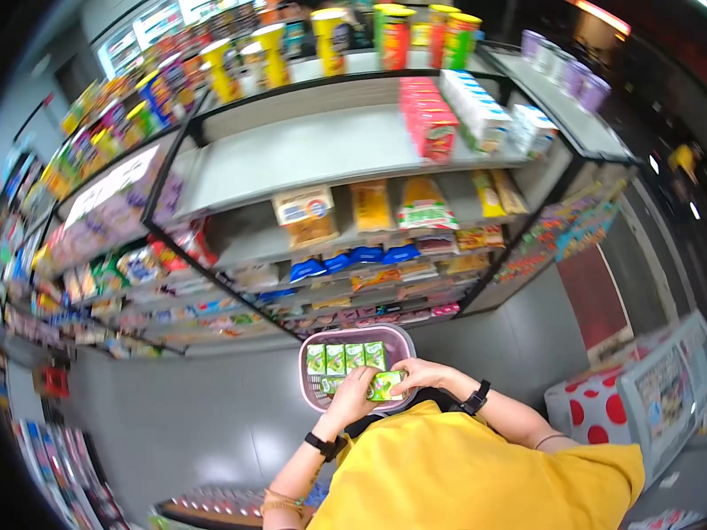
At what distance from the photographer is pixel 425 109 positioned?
454 millimetres

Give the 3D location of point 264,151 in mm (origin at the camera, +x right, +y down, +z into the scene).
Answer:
(-217, -267, 583)

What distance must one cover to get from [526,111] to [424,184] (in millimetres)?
344

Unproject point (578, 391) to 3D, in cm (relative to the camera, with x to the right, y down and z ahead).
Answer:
(122.6, 73.4, 100.3)

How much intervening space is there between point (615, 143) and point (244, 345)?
2.055 m

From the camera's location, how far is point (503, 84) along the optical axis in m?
0.563

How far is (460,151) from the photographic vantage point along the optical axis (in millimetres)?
536

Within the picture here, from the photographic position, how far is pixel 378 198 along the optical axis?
0.657 meters

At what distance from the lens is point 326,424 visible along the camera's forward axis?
48.7 cm

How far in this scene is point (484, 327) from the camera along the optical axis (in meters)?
1.670

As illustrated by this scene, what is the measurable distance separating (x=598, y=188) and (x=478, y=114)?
0.396m

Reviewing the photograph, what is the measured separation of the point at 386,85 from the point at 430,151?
13.43 inches

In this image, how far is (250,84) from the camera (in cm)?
66.4

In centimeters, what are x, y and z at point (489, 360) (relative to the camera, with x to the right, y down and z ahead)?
(90.0, 65.4, 159.6)

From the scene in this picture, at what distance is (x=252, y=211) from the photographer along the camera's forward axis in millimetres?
773

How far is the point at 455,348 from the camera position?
153.8 cm

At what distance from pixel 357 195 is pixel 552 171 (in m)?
0.509

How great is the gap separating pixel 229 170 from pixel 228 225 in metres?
0.207
